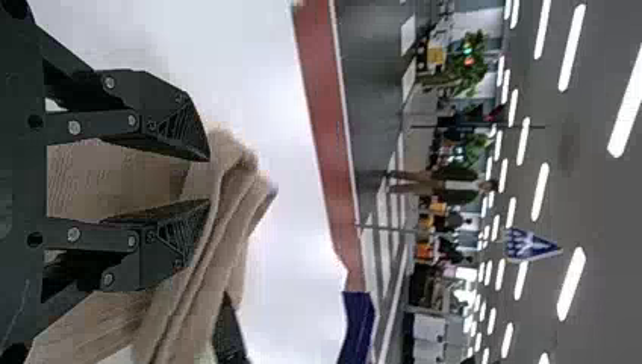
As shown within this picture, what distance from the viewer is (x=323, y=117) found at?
2.918 m

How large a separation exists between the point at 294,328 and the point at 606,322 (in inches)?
183.34

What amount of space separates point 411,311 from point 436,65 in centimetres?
628.8

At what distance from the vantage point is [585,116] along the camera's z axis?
4.483 meters

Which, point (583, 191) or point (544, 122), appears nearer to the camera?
point (583, 191)

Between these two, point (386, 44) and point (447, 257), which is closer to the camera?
point (386, 44)

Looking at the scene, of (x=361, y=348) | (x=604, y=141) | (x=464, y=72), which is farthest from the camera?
(x=464, y=72)

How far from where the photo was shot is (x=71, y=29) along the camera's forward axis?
0.230m

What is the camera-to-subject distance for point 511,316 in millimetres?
7590

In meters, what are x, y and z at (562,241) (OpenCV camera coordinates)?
(3.740, 0.950, 5.032)

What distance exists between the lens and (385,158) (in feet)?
17.274

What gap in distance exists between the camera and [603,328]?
3.716 metres

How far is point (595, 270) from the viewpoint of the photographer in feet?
12.928

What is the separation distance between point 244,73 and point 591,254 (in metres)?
5.174

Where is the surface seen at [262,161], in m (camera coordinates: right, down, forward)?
(-0.083, -0.027, 0.465)

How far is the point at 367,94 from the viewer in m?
4.107

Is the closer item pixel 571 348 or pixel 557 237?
pixel 571 348

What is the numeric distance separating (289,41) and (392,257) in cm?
628.8

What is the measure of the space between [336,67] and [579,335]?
15.303 ft

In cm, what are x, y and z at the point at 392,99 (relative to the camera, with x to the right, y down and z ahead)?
(123.6, -140.0, 564.9)

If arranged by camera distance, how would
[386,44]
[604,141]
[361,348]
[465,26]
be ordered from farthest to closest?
[465,26] > [386,44] > [604,141] > [361,348]

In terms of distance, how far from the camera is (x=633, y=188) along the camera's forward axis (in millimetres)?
3239

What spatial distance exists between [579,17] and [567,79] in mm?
895
